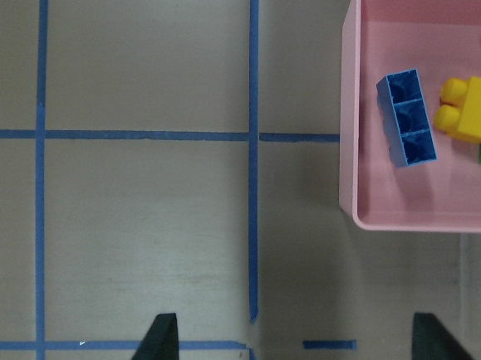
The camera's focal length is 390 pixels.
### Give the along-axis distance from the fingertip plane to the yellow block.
259 millimeters.

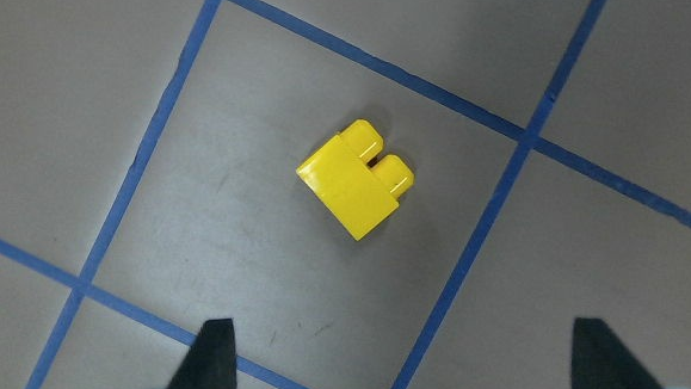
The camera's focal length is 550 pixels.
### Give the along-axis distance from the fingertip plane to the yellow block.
204 millimeters.

